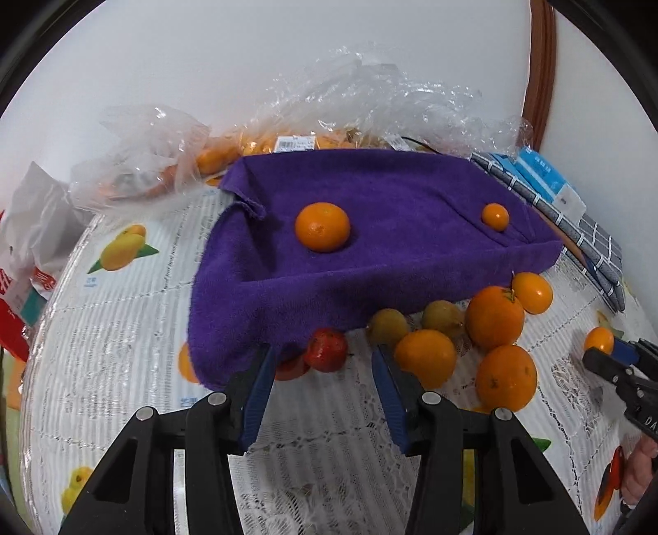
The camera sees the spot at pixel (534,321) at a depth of 159 mm.
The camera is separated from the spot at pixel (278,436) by 108 mm.
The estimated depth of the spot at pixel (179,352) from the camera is 134 mm.
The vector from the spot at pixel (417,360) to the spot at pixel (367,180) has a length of 239 mm.
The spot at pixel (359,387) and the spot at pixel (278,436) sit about 50 mm from each other.
